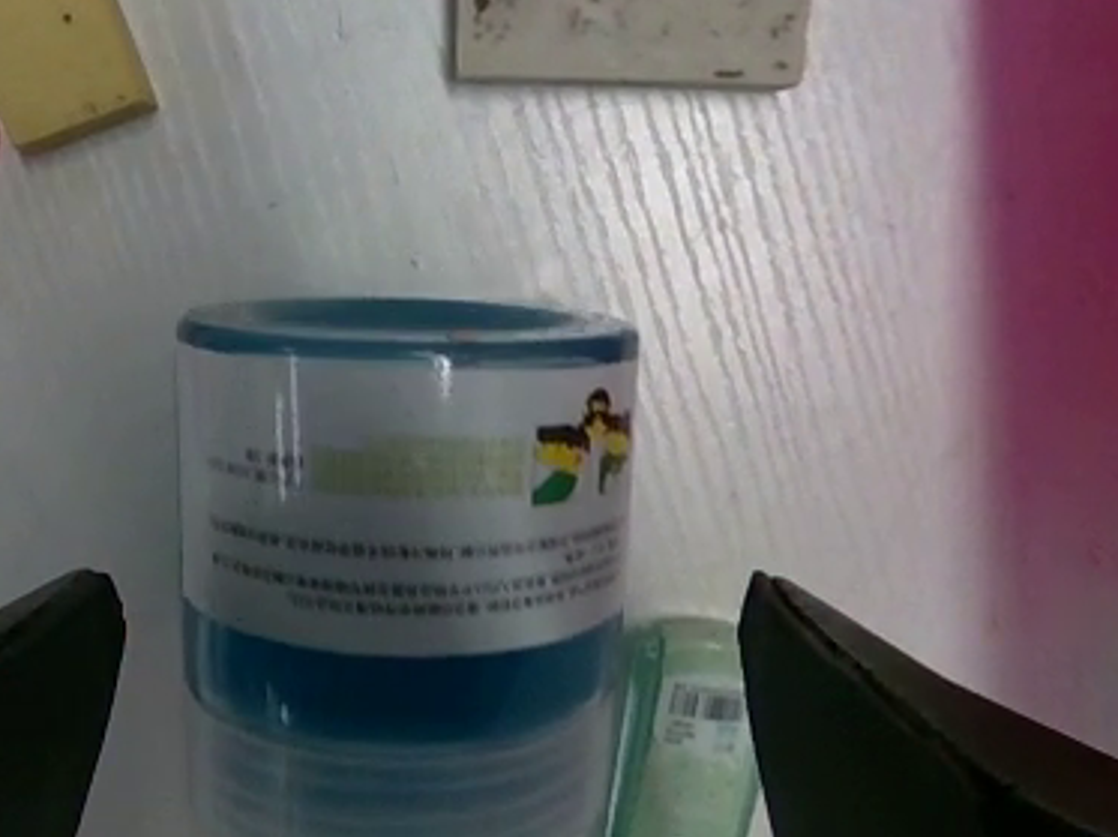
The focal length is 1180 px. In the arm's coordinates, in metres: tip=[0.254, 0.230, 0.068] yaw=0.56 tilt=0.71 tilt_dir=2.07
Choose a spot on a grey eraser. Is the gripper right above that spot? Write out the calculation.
Grey eraser: at (666, 16)
Spot straight below the gripper: (427, 601)
Error right in the picture ≈ 0.036 m
Error up in the picture ≈ 0.080 m
Picture right, in the arm's axes = (cos(yaw), sin(yaw)) = (cos(0.56), sin(0.56)) = (0.847, 0.531)
Picture up, in the arm's axes = (-sin(yaw), cos(yaw)) = (-0.531, 0.847)
Move = error right × picture right + error up × picture up = 0.036 × (0.847, 0.531) + 0.080 × (-0.531, 0.847) = (-0.012, 0.087) m
New position = tip + move = (0.254, 0.230) + (-0.012, 0.087) = (0.242, 0.317) m
Length of the move = √((-0.012)² + 0.087²) = 0.088 m
Lined up (within 0.02 m)? 0.088 ≥ 0.02, so no
